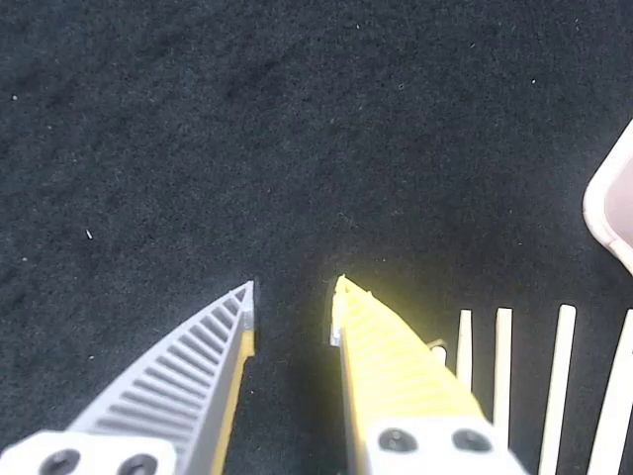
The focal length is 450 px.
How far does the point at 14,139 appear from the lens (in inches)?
6.38

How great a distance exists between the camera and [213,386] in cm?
8.7

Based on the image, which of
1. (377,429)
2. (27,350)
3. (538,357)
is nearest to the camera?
(377,429)

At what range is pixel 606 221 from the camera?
0.18 metres

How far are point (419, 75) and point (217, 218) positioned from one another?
0.337ft

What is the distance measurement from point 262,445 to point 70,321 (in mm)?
81

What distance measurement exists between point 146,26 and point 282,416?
15.6 centimetres

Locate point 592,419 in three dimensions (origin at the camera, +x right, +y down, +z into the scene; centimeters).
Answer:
(11.7, 7.6, 18.2)

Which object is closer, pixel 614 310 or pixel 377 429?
pixel 377 429

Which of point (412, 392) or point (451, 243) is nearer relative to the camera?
point (412, 392)

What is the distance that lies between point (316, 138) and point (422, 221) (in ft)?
0.18

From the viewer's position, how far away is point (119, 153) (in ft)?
0.55

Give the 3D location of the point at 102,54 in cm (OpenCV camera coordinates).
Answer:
(-7.6, -6.6, 17.0)

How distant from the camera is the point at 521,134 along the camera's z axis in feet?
0.63

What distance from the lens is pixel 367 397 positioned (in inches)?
3.54

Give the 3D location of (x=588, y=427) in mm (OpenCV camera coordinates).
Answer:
(115, 79, 181)

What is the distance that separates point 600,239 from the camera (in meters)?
0.19

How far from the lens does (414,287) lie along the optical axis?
177mm

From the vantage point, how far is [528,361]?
180 millimetres

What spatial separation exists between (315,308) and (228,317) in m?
0.06

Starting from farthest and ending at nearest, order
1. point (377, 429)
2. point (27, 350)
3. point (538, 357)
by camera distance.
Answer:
point (538, 357) → point (27, 350) → point (377, 429)

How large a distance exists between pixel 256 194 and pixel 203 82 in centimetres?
4.8
